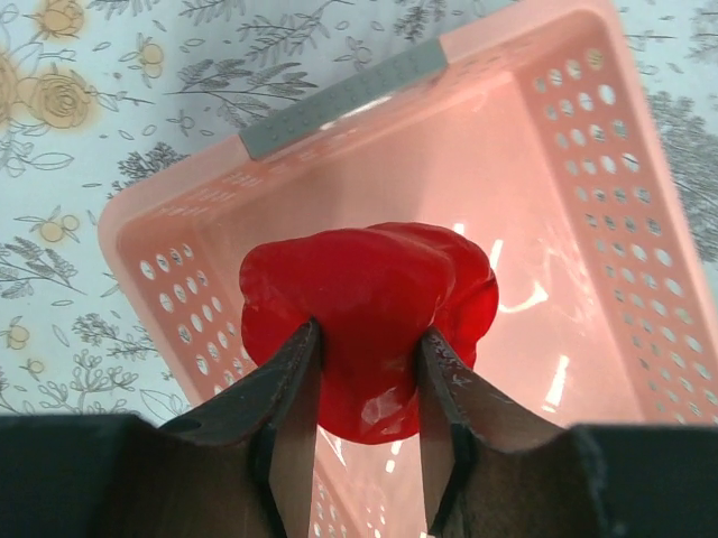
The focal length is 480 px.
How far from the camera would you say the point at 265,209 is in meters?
0.258

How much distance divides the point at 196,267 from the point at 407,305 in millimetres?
146

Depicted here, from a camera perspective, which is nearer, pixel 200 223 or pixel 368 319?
pixel 368 319

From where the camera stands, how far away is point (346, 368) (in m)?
0.136

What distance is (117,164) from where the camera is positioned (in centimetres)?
25.4

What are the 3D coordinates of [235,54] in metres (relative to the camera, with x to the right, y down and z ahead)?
(-0.063, -0.109, 0.248)

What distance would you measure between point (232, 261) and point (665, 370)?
9.30 inches

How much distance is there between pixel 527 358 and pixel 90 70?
282 mm

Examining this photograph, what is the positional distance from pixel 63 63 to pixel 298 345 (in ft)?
0.719

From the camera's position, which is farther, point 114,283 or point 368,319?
point 114,283

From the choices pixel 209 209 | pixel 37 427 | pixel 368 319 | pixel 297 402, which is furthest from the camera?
pixel 209 209

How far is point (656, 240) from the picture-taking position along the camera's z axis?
20.2 centimetres

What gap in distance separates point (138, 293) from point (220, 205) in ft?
0.269

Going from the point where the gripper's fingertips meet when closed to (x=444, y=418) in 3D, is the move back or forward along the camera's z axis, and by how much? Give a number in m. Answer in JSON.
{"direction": "back", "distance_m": 0.064}

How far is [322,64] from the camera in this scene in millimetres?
251

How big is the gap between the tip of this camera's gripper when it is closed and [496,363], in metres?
0.156

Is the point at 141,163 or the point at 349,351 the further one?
the point at 141,163

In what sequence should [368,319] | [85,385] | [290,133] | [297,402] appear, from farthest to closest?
1. [85,385]
2. [290,133]
3. [368,319]
4. [297,402]

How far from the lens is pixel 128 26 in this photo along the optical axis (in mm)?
244

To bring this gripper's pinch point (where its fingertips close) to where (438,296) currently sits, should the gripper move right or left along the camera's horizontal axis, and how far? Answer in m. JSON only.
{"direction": "right", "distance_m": 0.019}

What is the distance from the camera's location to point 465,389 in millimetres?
91

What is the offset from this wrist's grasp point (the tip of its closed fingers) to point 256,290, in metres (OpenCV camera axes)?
(-0.035, -0.013, 0.002)

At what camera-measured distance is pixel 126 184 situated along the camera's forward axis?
256mm

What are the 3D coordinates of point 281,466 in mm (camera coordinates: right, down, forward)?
(-13, 33, 80)

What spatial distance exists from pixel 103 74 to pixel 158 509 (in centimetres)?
26.1

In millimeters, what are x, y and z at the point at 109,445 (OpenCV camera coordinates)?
(-18, 13, 36)

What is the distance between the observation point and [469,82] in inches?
9.36
